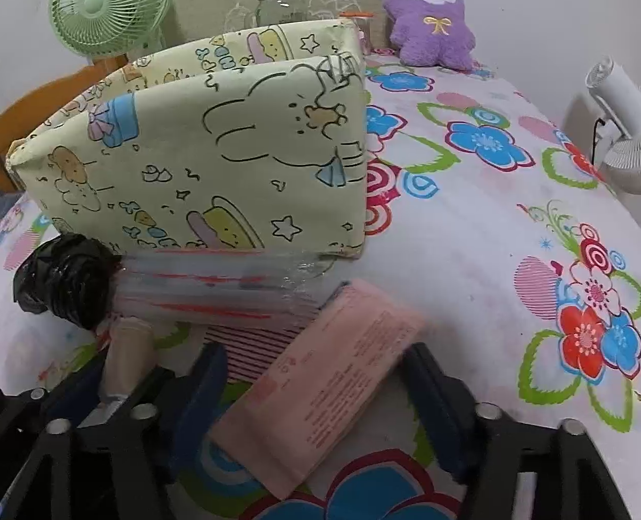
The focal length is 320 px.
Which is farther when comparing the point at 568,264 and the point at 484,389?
the point at 568,264

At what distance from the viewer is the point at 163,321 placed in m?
0.143

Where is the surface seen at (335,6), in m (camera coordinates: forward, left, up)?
(0.442, -0.030, 0.468)

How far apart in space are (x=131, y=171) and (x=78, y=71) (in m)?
0.727

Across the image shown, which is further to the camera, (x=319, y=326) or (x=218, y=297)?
(x=218, y=297)

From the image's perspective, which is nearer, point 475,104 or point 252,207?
point 252,207

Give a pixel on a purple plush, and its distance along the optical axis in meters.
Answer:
(429, 20), 0.348 meters

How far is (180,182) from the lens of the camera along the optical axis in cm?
12.2

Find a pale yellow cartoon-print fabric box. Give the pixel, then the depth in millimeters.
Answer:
(214,162), 115 millimeters

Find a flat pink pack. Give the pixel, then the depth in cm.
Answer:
(333, 377), 11.2 cm

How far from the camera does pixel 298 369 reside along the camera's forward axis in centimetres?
11.5

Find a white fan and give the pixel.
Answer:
(640, 132)

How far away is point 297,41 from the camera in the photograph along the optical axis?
192 mm

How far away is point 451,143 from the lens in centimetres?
22.8

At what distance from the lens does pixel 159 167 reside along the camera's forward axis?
116mm

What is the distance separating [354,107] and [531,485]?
0.156m

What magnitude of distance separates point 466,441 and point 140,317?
15.6cm

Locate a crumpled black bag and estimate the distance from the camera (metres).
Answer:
(63, 280), 0.125 metres

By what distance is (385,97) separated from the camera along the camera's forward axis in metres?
0.301

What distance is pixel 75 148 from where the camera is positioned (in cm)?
10.2

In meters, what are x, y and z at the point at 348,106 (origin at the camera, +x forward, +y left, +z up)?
(0.096, -0.010, 0.051)

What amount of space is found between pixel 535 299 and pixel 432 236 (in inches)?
2.58
